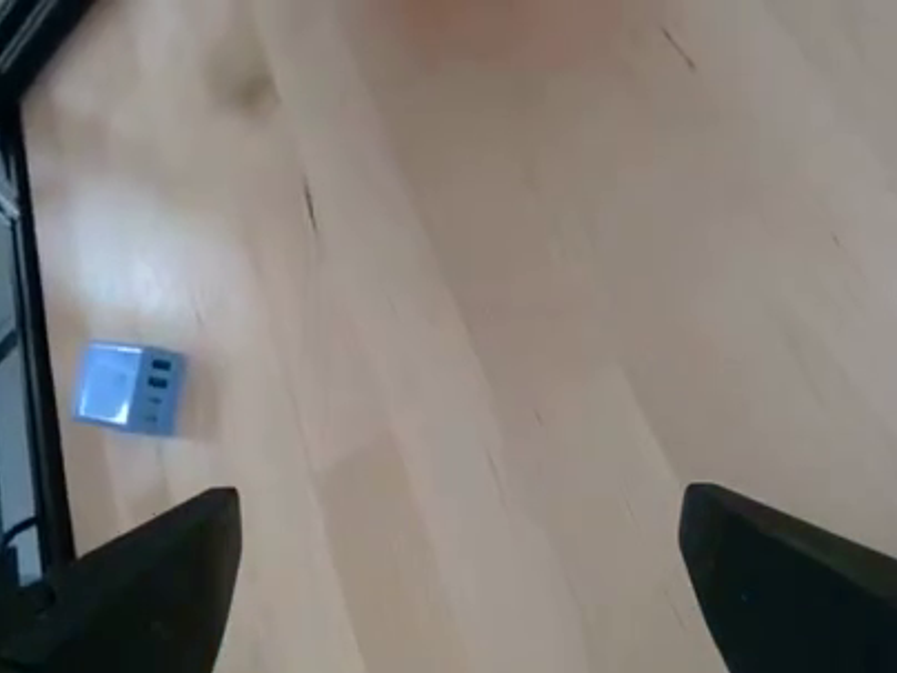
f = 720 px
finger-to-blue block gap (cm)	30.1
